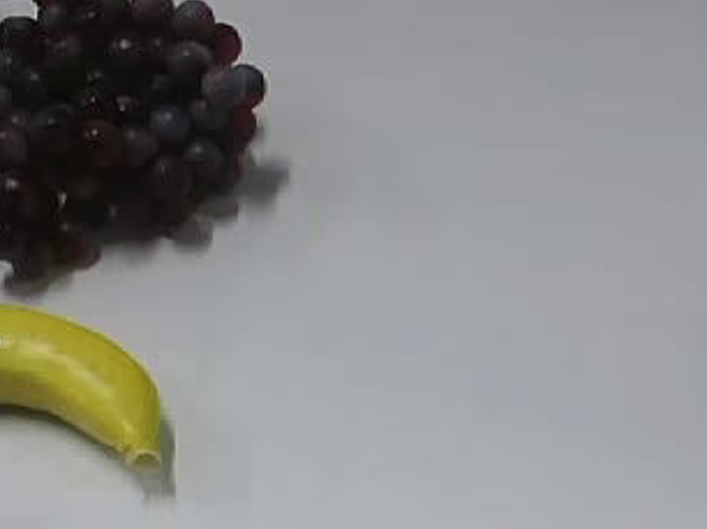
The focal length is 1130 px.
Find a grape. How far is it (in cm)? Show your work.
Position in the image: (107, 102)
Opposite edges: (7, 261), (189, 0)
Size in pixels = √((189 − 7)² + (261 − 0)²) = 318 px
Actual size ≈ 14.1 cm
Depth = focal length × actual size / size in pixels = 1130 × 14.1 / 318 = 50.1 cm
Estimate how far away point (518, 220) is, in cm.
53.7
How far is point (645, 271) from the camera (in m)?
0.52
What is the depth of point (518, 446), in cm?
45.5
